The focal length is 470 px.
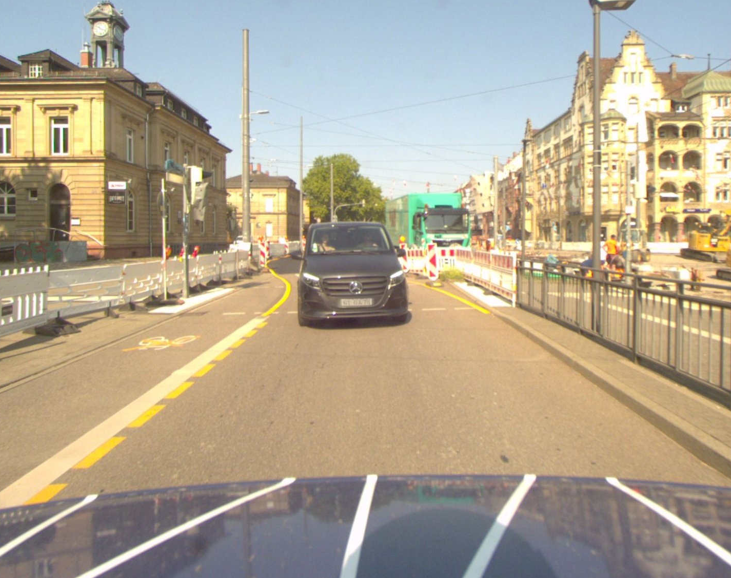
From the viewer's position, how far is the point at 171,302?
40.0 feet

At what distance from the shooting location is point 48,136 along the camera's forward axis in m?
26.2

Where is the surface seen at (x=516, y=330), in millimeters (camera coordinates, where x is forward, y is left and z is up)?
(7419, -2385, -637)

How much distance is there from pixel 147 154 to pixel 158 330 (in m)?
26.2

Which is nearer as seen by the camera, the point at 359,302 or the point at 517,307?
the point at 359,302

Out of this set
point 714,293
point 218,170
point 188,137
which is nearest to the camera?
point 714,293

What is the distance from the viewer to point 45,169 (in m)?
26.3

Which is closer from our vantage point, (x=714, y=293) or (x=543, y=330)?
(x=543, y=330)

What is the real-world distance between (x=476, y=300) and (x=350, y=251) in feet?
11.0

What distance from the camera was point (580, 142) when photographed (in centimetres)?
5728

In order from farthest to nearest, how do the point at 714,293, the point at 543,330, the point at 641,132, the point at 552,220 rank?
the point at 552,220
the point at 641,132
the point at 714,293
the point at 543,330

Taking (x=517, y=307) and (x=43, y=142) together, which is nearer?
(x=517, y=307)

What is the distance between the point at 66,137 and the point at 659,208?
5650 cm

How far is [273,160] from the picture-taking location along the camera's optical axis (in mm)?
26646

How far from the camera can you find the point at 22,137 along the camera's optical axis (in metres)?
26.2

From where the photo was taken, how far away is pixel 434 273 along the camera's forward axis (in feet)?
46.7

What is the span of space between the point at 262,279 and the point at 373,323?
10666 mm

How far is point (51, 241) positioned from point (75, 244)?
340cm

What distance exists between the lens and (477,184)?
1167 centimetres

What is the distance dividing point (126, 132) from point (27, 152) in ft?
17.4

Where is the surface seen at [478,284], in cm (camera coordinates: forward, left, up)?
(1293, -313, 16)

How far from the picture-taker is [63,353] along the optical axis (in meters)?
7.31

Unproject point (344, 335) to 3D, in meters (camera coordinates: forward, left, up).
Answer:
(7.98, 0.34, -0.77)
